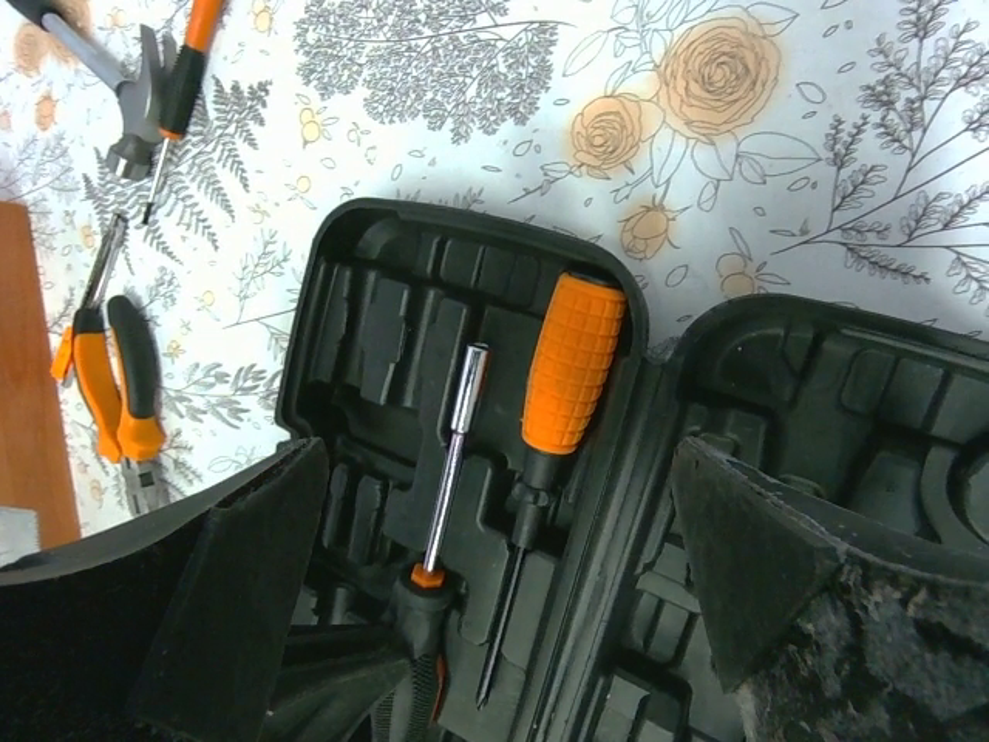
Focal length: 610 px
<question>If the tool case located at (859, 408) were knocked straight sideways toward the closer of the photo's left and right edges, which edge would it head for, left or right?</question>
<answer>right</answer>
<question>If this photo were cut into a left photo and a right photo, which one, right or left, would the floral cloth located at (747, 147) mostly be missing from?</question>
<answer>left</answer>
